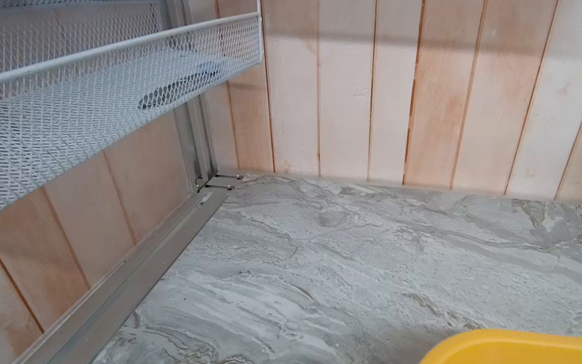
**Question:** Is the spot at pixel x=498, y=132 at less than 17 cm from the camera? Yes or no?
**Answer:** no

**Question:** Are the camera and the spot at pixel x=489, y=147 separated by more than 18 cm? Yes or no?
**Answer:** yes

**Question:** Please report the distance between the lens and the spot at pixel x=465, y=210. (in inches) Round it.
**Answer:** Roughly 15 in.

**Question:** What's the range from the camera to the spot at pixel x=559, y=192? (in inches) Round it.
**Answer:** The camera is 16 in from the spot at pixel x=559, y=192.

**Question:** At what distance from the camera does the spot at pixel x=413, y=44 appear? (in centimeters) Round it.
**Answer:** About 40 cm from the camera.

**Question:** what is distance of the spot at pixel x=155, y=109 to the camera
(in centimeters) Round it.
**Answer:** Somewhere near 26 cm.

